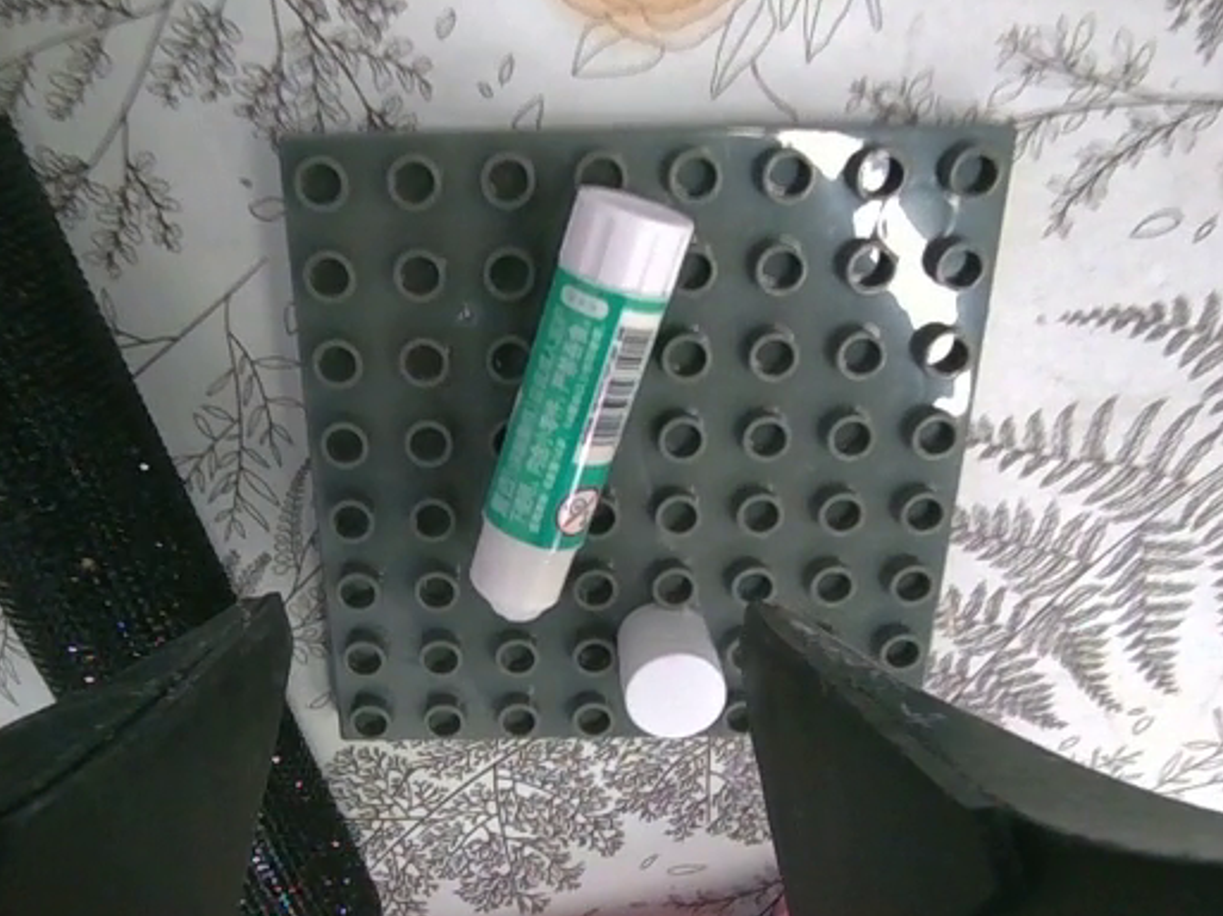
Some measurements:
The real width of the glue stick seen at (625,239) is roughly 2cm.
